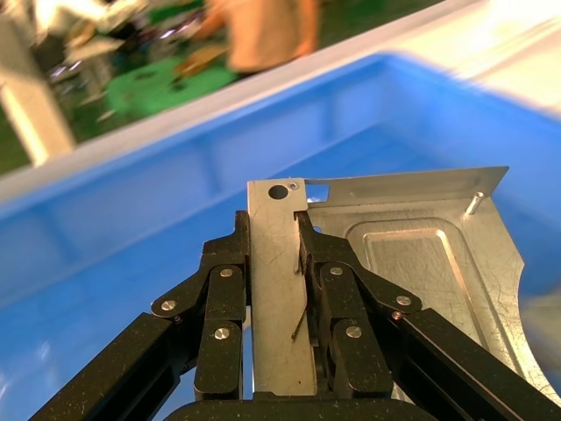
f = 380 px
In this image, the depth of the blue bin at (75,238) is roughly 36 cm.
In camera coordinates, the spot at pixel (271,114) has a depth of 42 cm.
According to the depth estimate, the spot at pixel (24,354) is 31 cm from the camera.
